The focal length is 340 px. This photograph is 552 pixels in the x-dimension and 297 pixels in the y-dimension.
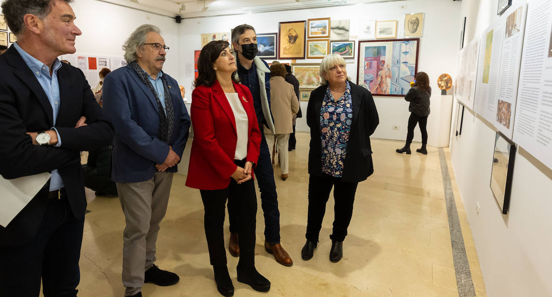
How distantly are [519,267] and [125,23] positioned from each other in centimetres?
1047

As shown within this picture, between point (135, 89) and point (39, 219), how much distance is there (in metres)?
0.95

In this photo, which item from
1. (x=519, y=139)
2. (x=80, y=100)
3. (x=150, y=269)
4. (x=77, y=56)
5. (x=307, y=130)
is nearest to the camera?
(x=80, y=100)

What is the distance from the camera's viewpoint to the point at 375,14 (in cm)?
858

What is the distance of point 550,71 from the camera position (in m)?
1.53

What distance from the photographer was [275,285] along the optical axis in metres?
2.57

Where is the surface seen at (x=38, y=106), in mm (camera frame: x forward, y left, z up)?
(1353, 969, 171)

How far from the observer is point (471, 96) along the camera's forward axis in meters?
4.30

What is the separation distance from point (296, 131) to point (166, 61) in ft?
15.9

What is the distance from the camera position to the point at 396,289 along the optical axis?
101 inches

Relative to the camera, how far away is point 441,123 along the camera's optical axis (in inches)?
307

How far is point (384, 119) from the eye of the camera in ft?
28.9

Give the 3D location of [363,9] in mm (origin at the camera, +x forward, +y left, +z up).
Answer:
(8695, -2228, 3541)

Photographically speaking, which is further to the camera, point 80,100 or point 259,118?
point 259,118

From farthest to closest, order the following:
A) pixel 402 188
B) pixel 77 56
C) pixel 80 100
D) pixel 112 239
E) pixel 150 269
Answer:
1. pixel 77 56
2. pixel 402 188
3. pixel 112 239
4. pixel 150 269
5. pixel 80 100

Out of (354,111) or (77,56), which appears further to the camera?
(77,56)

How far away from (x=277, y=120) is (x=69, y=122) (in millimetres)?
3637

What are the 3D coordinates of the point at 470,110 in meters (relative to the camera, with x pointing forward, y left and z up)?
(4.57, -2.56, 0.50)

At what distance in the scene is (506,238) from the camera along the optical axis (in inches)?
85.9

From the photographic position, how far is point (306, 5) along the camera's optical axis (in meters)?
9.24

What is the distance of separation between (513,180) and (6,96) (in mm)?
2663

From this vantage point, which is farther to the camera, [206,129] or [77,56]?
[77,56]

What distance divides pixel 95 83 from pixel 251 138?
8.06 metres
